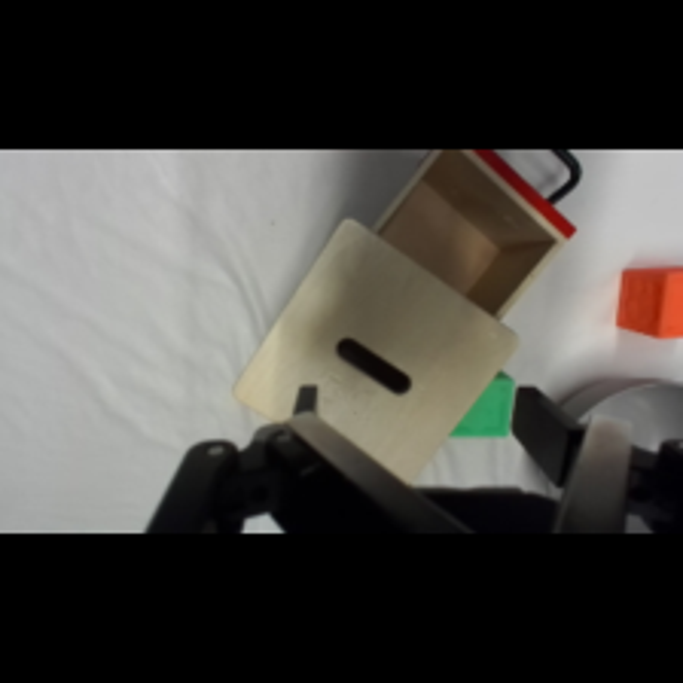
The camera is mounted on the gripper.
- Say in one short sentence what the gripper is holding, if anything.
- The gripper does not appear to be holding anything.
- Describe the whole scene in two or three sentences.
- A wooden box with a slot in its top and a red-fronted drawer sits on a white cloth. A green block, an orange-red block and a round grey object are to its right. Dark gripper fingers reach in from the bottom of the view.
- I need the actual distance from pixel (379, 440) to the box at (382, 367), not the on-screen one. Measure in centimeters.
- Around 5.7 centimetres
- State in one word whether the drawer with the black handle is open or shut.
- Open
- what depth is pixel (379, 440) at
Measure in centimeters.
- Around 27.2 centimetres
